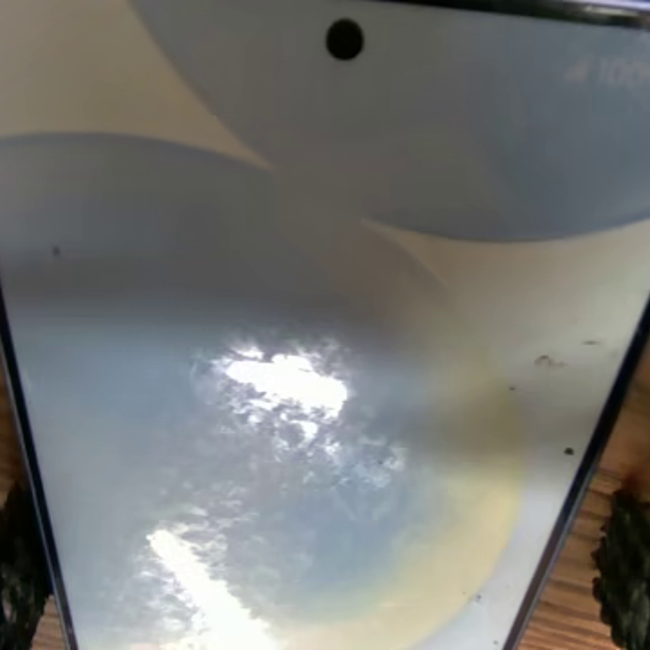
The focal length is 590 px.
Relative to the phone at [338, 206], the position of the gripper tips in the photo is lower.
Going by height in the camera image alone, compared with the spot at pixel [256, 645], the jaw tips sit higher.
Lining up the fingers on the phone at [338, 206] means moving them 0 centimetres right and 6 centimetres up.
